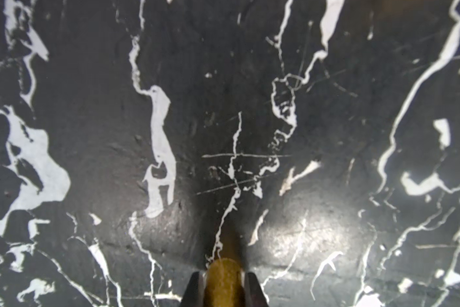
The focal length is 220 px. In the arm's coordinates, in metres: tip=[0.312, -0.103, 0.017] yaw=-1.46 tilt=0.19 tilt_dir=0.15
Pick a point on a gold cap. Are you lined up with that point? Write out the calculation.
Gold cap: pixel (223, 303)
Going straight down, the gripper lands at: (228, 285)
Offset right in the picture ≈ -0.002 m
Offset up in the picture ≈ 0.007 m (measured parallel to the ground, though from here the point appears below the landing spot)
Picture right, in the arm's axes = (cos(yaw), sin(yaw)) = (cos(-1.46), sin(-1.46)) = (0.111, -0.994)
Picture up, in the arm's axes = (-sin(yaw), cos(yaw)) = (0.994, 0.111)
Move = offset right * picture right + offset up * picture up = -0.002 * (0.111, -0.994) + 0.007 * (0.994, 0.111) = (0.007, 0.003) m
Target = tip + move = (0.312, -0.103) + (0.007, 0.003) = (0.319, -0.100) m
Distance to move = sqrt(0.007^2 + 0.003^2) = 0.008 m
Lined up (within 0.02 m)? 0.008 < 0.02, so yes
